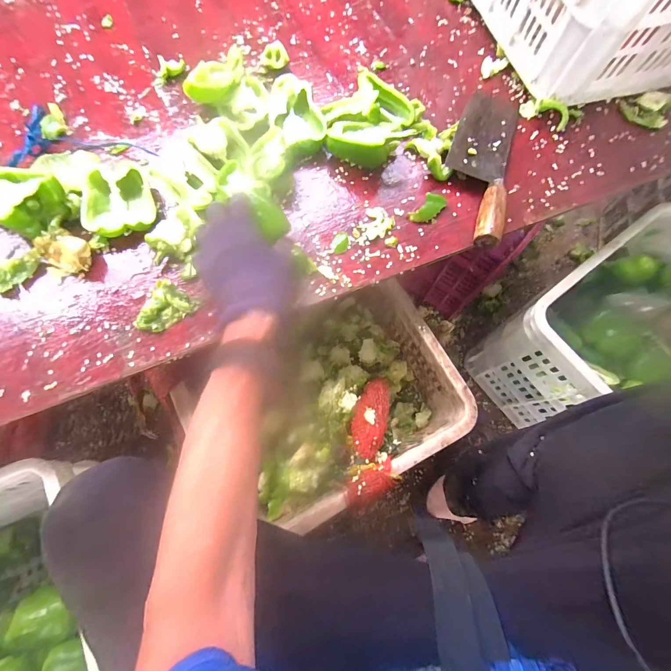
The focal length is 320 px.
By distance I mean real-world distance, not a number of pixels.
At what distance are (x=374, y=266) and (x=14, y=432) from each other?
744mm

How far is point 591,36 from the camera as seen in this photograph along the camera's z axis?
1.283ft

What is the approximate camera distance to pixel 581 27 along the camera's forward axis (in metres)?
0.390

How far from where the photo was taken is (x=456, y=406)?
459 millimetres

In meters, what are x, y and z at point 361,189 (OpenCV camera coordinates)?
(0.036, -0.199, 0.440)

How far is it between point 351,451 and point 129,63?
680mm

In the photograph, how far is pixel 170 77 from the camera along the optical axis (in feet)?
1.635

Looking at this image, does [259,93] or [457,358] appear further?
[457,358]

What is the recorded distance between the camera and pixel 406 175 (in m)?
0.449

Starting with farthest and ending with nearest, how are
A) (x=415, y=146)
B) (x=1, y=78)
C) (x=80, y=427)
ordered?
(x=80, y=427), (x=1, y=78), (x=415, y=146)

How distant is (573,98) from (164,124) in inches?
23.52

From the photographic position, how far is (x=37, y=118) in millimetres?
458

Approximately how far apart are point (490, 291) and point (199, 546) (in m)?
0.736

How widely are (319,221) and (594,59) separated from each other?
41.5 cm

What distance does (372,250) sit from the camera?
41.4cm

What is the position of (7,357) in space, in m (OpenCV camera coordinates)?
(-0.378, 0.025, 0.371)

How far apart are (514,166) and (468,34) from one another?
26.5cm

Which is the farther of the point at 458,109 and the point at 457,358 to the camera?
the point at 457,358

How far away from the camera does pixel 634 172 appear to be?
0.446 meters

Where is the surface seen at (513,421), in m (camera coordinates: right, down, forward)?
(0.375, 0.181, 0.678)

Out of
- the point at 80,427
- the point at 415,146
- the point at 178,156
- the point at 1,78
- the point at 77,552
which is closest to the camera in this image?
the point at 77,552

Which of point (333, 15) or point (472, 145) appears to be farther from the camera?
point (333, 15)

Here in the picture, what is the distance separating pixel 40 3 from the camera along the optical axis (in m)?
0.561
